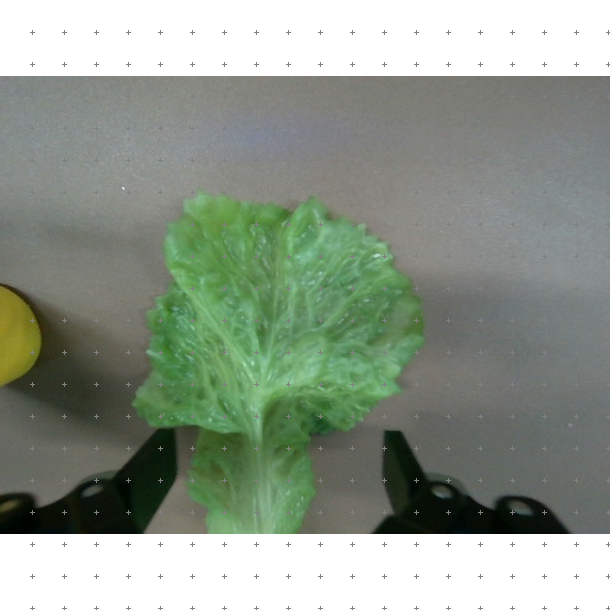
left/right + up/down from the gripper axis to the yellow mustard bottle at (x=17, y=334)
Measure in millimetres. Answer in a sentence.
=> 111 millimeters left and 49 millimeters up should do it.
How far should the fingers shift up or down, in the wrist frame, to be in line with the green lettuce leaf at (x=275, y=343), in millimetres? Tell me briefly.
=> Roughly 46 millimeters up.
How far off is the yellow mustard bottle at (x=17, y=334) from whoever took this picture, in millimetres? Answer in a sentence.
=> I'd say 153 millimeters.
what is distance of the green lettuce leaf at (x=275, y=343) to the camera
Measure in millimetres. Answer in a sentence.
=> The camera is 152 millimeters from the green lettuce leaf at (x=275, y=343).
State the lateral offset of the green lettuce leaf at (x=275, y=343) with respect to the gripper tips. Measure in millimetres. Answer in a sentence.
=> That's 2 millimeters left.
